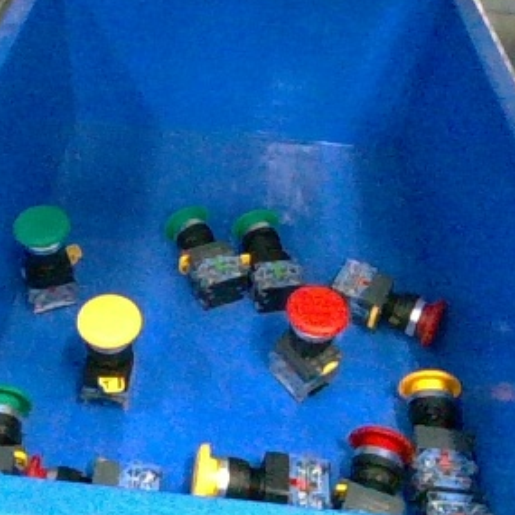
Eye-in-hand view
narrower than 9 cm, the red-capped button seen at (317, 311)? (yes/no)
Yes.
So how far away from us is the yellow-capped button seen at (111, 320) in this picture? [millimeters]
~453 mm.
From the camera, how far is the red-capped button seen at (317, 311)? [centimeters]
~45.5 cm.
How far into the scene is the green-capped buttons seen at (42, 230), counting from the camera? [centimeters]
~51.1 cm.
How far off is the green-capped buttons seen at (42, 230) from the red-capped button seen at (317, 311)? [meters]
~0.198 m.
